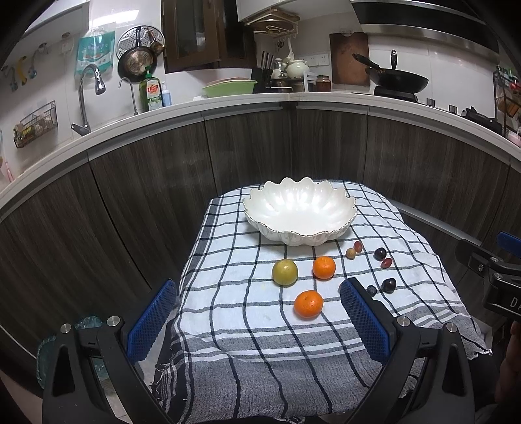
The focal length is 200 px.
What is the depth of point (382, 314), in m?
0.068
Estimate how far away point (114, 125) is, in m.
0.395
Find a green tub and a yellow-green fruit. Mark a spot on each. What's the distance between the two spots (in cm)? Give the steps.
Green tub: pixel (228, 88), depth ≈ 88.8 cm
Yellow-green fruit: pixel (284, 272), depth ≈ 33.8 cm
Offset across the image ≈ 82.2 cm
Depth offset = 88.8 − 33.8 = 55.0 cm
Total distance = √(offset across the image² + depth offset²) = √(82.2² + 55.0²) = 98.9 cm
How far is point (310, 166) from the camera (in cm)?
90.5
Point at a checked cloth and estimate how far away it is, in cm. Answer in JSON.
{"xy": [247, 326], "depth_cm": 29.0}
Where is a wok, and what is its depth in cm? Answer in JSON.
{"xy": [400, 80], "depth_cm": 50.4}
